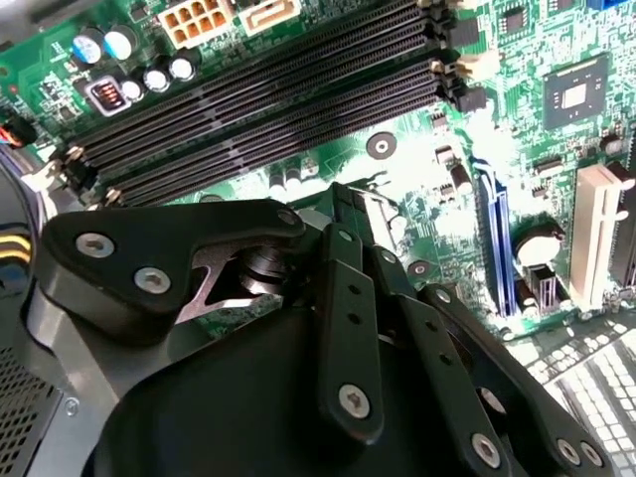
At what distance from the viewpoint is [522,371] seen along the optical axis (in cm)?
10.1

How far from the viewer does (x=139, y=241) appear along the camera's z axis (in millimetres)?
79

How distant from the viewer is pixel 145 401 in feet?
0.183

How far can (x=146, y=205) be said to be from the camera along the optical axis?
0.160 meters

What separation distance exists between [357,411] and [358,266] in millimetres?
52

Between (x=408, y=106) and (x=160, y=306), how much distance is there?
108 millimetres

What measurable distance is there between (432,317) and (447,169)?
84 millimetres

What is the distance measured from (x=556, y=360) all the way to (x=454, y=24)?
0.668ft

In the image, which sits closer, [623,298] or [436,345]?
[436,345]

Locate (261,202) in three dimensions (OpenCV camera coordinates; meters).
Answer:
(-0.016, -0.010, 0.114)

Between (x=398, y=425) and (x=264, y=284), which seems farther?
(x=264, y=284)

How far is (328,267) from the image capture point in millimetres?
97

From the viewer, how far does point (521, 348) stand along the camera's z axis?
0.242 meters

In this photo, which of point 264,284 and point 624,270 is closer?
point 264,284

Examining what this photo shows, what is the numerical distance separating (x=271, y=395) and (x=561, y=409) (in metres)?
0.072

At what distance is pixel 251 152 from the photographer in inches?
5.75

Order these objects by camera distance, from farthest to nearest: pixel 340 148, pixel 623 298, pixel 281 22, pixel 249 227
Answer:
pixel 623 298
pixel 340 148
pixel 281 22
pixel 249 227

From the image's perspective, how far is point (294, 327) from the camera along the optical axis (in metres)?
0.082

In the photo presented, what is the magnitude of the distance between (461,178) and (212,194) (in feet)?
0.334

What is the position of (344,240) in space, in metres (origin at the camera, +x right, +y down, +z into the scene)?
(0.008, 0.001, 0.117)

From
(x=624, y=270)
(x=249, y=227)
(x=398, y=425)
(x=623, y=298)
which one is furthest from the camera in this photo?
(x=623, y=298)

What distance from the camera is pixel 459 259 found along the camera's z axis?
19.8 cm

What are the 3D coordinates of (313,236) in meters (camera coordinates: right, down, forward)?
(-0.001, 0.000, 0.123)
